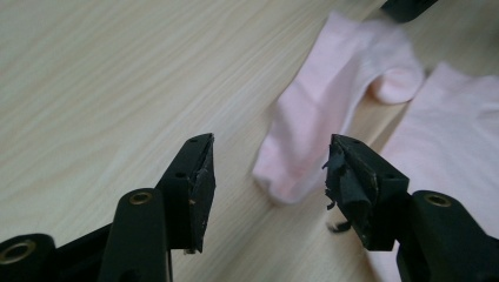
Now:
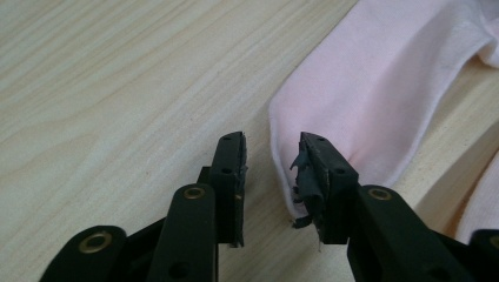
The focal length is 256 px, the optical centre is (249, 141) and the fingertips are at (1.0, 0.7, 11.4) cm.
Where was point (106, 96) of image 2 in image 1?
[124, 118]
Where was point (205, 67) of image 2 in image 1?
[194, 94]
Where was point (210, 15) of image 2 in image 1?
[195, 58]
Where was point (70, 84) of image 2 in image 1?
[95, 111]
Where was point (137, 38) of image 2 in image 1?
[144, 76]
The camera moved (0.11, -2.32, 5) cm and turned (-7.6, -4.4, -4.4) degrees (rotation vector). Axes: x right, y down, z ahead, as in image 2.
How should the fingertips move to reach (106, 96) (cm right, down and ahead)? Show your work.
In image 1: (124, 118)
Lens distortion: small
Corrected for the turn = (124, 118) rotated by (7.6, 4.4, 4.4) degrees = (148, 76)
Disparity in x = 148 - 106 = 42 px
Pixels from centre = 148 - 249 = -101 px
Depth = (focal length * move right - pixels from centre * move ahead) / disparity = (256 * 0.11 - (-101) * 5) / 42 = (28.16 - (-505)) / 42 = 533.16 / 42 = 12.7 cm
Right of the camera = (x - centre x) * depth / focal length = (106 - 249) * 12.7 / 256 = -7.1 cm
Down from the camera = (y - centre y) * depth / focal length = (96 - 141) * 12.7 / 256 = -2.2 cm
Offset = (right, down, depth) - fingertips = (-7.1, -2.2, 12.7) - (1.0, 0.7, 11.4) = (-8.1, -2.9, 1.3) cm
Between the fingers? no
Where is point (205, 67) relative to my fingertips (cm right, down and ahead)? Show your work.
In image 1: (194, 94)
Lens distortion: small
Corrected for the turn = (194, 94) rotated by (7.6, 4.4, 4.4) degrees = (218, 55)
Disparity in x = 218 - 205 = 13 px
Pixels from centre = 218 - 249 = -31 px
Depth = (focal length * move right - pixels from centre * move ahead) / disparity = (256 * 0.11 - (-31) * 5) / 13 = (28.16 - (-155)) / 13 = 183.16 / 13 = 14.1 cm
Right of the camera = (x - centre x) * depth / focal length = (205 - 249) * 14.1 / 256 = -2.4 cm
Down from the camera = (y - centre y) * depth / focal length = (67 - 141) * 14.1 / 256 = -4.1 cm
Offset = (right, down, depth) - fingertips = (-2.4, -4.1, 14.1) - (1.0, 0.7, 11.4) = (-3.4, -4.8, 2.7) cm
Between the fingers? no
